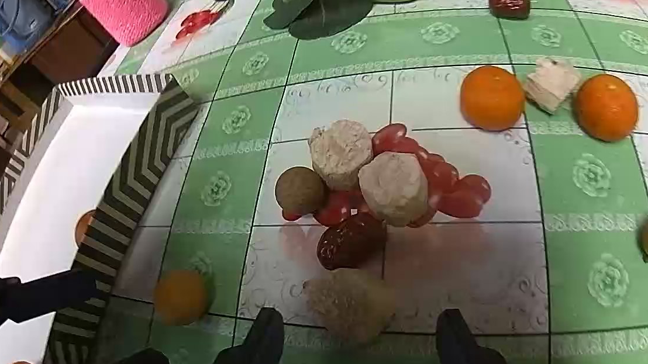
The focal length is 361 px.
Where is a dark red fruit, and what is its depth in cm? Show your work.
Location: (351, 241)
Edges: (319, 261), (384, 224)
Size in pixels = √((384 - 319)² + (261 - 224)²) = 75 px
Physical size ≈ 3.0 cm
Depth = focal length × physical size / size in pixels = 361 × 3.0 / 75 = 14.4 cm
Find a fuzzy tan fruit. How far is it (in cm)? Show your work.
Location: (351, 305)
Edges: (323, 275), (382, 331)
Size in pixels = √((382 - 323)² + (331 - 275)²) = 81 px
Physical size ≈ 3.0 cm
Depth = focal length × physical size / size in pixels = 361 × 3.0 / 81 = 13.4 cm
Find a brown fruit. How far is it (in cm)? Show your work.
Location: (299, 188)
Edges: (276, 202), (322, 180)
Size in pixels = √((322 - 276)² + (202 - 180)²) = 51 px
Physical size ≈ 2.3 cm
Depth = focal length × physical size / size in pixels = 361 × 2.3 / 51 = 16.3 cm
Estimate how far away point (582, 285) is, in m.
0.123
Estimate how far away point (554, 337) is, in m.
0.119
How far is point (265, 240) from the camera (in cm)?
17.0
